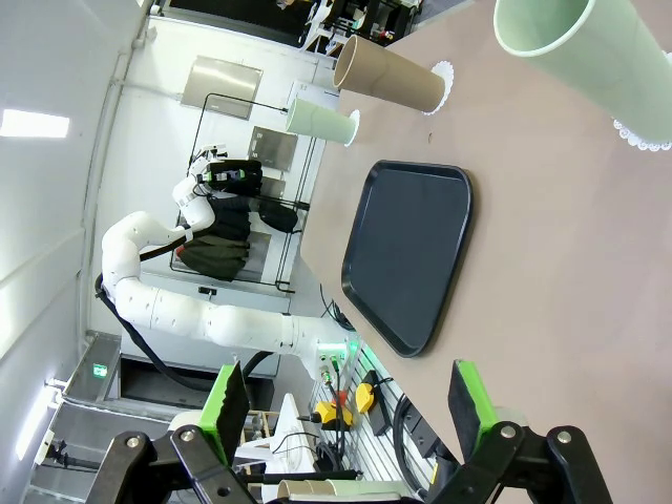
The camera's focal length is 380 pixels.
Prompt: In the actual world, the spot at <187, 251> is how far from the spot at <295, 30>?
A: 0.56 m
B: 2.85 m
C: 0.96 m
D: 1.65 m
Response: B

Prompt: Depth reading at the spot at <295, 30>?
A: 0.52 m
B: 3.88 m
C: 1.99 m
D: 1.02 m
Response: B

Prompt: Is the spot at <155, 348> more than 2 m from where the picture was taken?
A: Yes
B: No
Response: A

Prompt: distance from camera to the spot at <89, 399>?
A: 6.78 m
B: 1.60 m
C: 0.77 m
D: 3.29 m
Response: D

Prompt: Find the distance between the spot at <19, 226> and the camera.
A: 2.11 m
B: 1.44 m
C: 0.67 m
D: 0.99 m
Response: A

